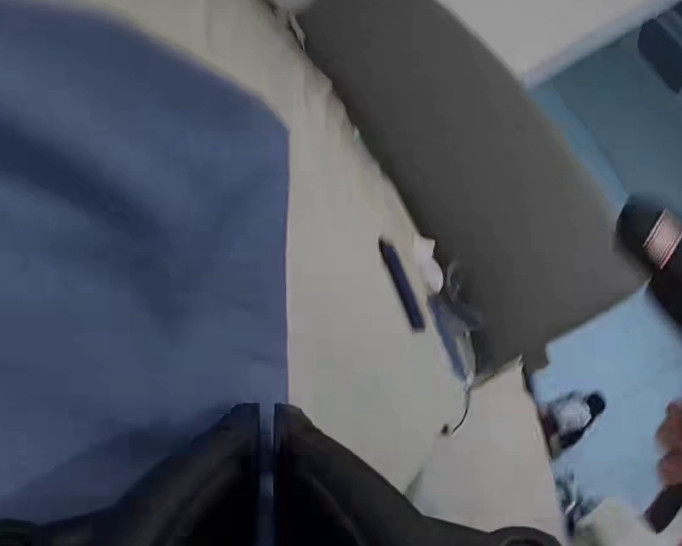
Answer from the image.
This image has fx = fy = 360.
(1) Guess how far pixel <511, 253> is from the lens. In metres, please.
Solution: 0.822 m
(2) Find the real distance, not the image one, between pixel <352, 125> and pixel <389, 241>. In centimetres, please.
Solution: 54.0 cm
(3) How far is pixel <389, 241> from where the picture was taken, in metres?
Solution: 0.604 m
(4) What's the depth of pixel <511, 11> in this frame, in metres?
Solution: 0.928 m
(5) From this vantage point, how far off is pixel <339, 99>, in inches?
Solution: 42.3 in
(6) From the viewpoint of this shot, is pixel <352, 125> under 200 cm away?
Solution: yes
